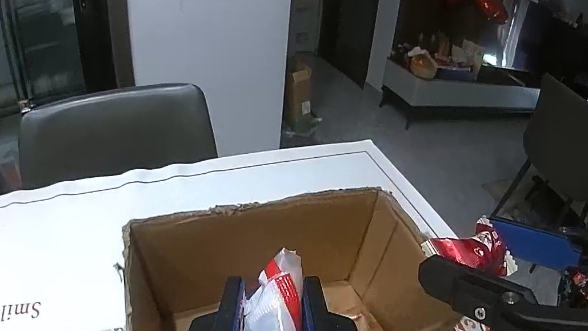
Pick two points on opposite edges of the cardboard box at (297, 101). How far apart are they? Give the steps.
Real size ≈ 32.5 cm
Opposite edges: (297, 59), (298, 131)
Apparent size = √((298 − 297)² + (131 − 59)²) = 72 px
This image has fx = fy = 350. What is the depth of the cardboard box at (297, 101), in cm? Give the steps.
Depth = focal length × real size ÷ apparent size = 350 × 32.5 ÷ 72 = 158.0 cm
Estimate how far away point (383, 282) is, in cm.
33.5
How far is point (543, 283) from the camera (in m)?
1.25
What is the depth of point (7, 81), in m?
1.06
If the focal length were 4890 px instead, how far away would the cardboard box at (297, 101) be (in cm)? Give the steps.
Depth = focal length × real size ÷ apparent size = 4890 × 32.5 ÷ 72 = 2207.3 cm
